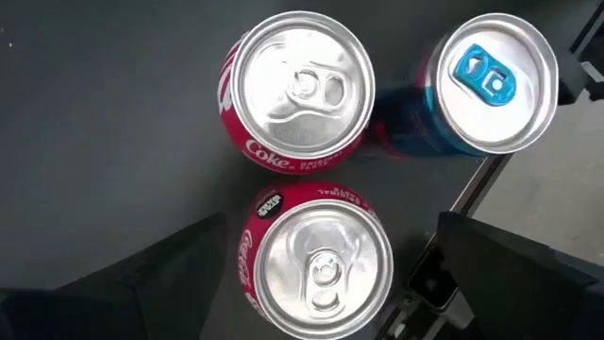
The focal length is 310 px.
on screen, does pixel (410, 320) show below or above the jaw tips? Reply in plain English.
Pixel (410, 320) appears below the jaw tips in the image.
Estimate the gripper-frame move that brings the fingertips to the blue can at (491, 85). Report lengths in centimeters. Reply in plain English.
Move the gripper 6.0 cm to the right, 4.8 cm up and 2.3 cm forward.
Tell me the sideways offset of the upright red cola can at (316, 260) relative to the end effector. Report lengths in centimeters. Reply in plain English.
My estimate is 0.5 cm to the left.
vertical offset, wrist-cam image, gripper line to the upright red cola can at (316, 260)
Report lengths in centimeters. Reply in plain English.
Around 1.7 cm down, I think.
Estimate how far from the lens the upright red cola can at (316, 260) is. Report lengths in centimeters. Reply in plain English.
11.9 cm from the camera.
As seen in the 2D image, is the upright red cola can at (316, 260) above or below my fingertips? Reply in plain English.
The upright red cola can at (316, 260) appears below the fingertips in the 2D image.
